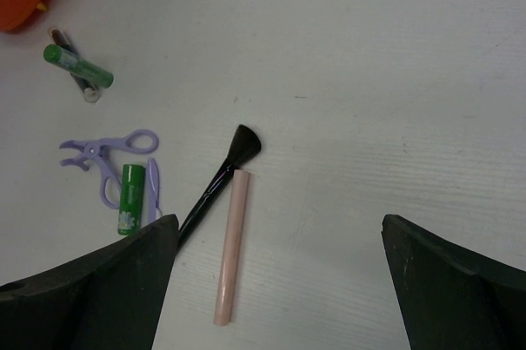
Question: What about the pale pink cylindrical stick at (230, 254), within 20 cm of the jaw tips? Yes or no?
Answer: Yes

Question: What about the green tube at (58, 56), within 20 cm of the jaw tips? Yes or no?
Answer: No

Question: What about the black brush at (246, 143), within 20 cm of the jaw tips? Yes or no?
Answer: Yes

